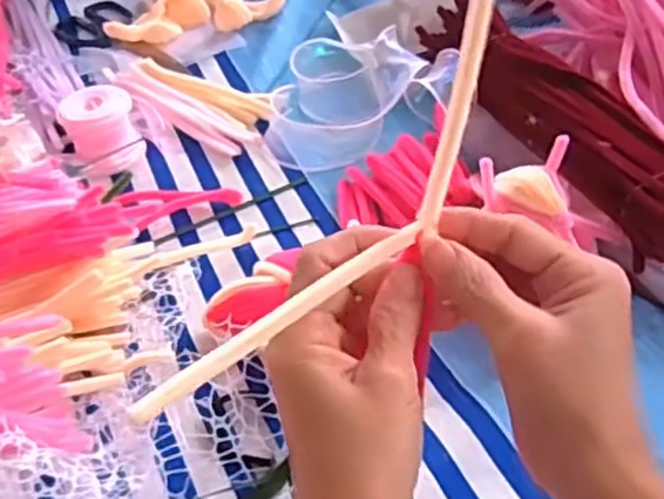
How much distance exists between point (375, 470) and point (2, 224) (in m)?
0.274

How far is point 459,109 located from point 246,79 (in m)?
0.433

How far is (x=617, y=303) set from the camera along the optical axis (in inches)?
11.49

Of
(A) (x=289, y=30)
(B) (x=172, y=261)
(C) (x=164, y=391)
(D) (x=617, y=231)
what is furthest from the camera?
(A) (x=289, y=30)

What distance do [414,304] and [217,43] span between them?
0.509 meters

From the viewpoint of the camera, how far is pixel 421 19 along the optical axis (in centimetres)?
67.4

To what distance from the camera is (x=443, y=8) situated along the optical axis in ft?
2.039

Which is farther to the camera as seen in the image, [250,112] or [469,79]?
[250,112]

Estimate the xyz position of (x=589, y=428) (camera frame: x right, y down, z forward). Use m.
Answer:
(0.090, 0.063, 0.272)

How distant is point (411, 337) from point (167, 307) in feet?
0.794

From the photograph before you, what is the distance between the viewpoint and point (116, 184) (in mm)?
597

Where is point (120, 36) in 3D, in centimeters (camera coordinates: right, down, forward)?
(-20.1, -20.2, 73.5)

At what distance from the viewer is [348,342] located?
1.038 feet

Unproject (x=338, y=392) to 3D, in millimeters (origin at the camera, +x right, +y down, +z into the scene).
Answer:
(3, 52, 283)

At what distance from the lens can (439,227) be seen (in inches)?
12.53

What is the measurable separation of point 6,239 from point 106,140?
0.191 metres

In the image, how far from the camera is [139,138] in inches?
24.70

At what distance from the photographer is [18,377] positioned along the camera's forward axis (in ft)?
1.270

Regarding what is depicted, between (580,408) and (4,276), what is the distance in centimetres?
33.8

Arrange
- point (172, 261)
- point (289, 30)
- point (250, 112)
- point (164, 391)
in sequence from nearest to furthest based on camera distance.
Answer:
point (164, 391)
point (172, 261)
point (250, 112)
point (289, 30)

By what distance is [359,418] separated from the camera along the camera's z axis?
10.99 inches

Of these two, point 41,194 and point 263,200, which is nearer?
point 41,194
